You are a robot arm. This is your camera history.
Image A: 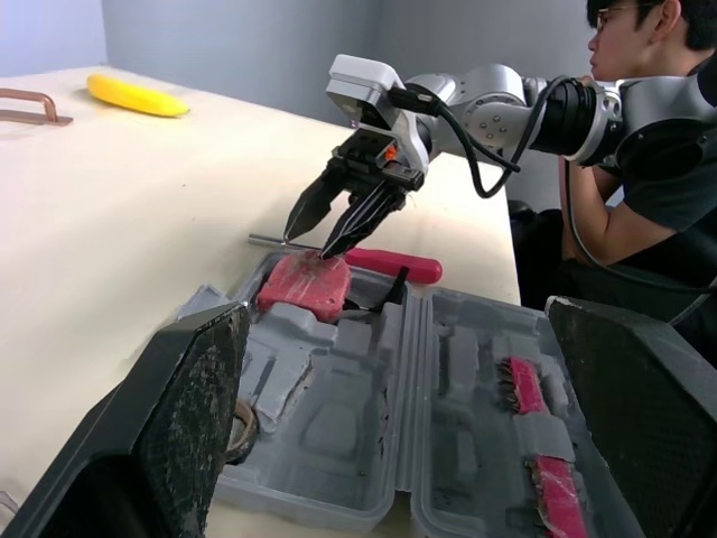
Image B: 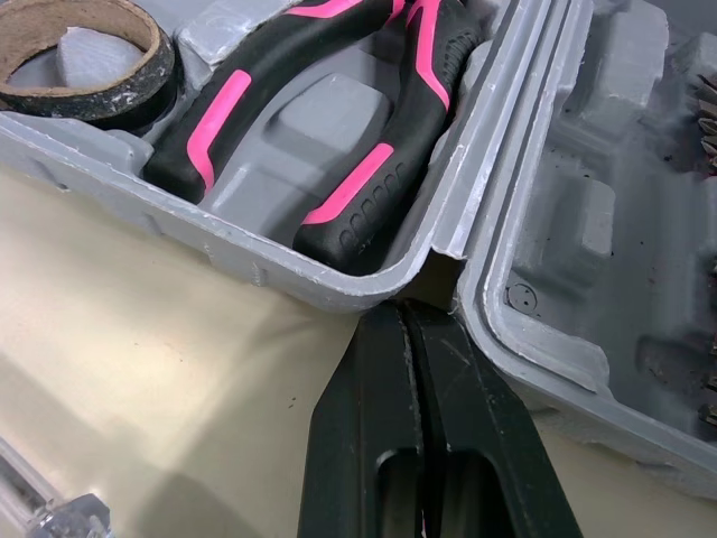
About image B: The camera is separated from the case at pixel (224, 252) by 8.4 centimetres.
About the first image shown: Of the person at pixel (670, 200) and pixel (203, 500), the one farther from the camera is the person at pixel (670, 200).
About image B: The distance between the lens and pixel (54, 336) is 9.6 centimetres.
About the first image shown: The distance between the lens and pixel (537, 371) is 28.9 centimetres.
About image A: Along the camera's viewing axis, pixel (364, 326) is 30.7 centimetres out.
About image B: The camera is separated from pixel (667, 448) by 7.2 centimetres.
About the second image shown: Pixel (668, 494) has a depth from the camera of 8.9 centimetres.
